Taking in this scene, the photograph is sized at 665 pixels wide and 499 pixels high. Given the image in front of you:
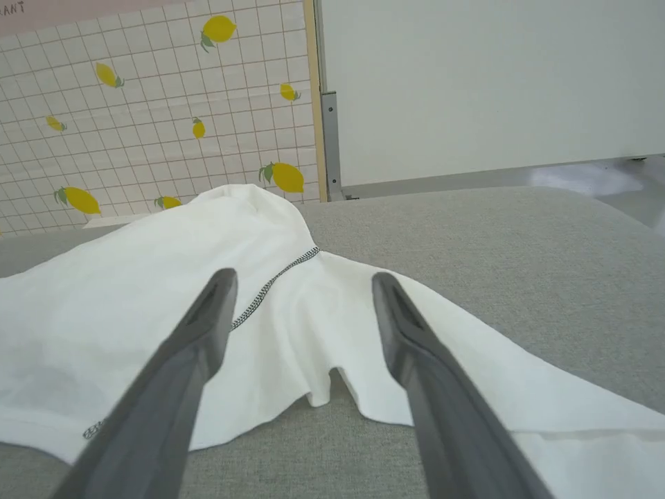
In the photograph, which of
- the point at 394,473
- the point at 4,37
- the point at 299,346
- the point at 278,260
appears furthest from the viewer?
the point at 4,37

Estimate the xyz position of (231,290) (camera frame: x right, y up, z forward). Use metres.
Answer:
(-0.028, -0.011, 0.092)

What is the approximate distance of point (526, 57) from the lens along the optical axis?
95.6 centimetres

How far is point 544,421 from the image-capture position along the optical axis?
0.587ft

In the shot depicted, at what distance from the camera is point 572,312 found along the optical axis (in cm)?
25.2

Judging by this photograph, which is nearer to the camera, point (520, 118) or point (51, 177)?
point (51, 177)

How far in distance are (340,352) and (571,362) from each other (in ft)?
0.448

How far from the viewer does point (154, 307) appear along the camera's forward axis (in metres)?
0.232

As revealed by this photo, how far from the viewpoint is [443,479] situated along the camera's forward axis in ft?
0.198

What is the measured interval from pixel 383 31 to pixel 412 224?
0.749m

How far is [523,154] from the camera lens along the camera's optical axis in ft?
3.667

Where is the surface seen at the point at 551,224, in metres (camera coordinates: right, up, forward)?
(0.212, 0.025, 0.357)

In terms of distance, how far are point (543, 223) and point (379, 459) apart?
0.293 m

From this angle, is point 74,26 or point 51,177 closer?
point 74,26

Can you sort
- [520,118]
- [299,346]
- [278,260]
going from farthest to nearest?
1. [520,118]
2. [278,260]
3. [299,346]

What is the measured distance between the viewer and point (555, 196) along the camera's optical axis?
1.364ft

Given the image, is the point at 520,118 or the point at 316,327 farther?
the point at 520,118

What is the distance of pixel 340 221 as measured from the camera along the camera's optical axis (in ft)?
1.217

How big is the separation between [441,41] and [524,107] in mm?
324

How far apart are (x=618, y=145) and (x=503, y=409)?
1.303m

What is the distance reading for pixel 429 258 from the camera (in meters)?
0.304

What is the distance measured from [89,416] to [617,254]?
16.58 inches

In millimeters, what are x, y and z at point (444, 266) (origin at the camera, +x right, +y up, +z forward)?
(90, -14, 293)
